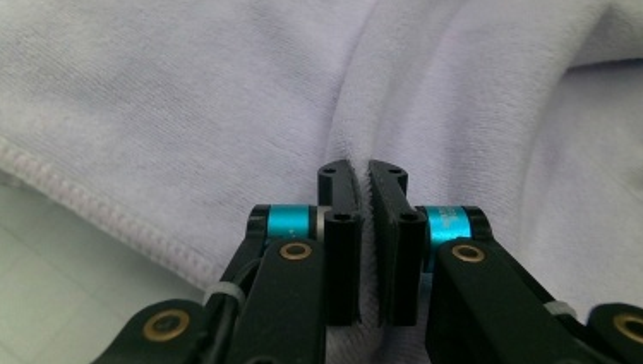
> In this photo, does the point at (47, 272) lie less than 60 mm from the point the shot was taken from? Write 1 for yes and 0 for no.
0
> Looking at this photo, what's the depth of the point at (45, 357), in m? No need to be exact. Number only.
0.09
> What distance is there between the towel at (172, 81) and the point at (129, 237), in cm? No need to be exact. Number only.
5
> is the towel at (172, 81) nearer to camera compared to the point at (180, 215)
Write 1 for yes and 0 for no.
0
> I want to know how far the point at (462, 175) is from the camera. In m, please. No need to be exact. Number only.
0.11
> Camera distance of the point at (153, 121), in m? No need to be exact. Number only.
0.11
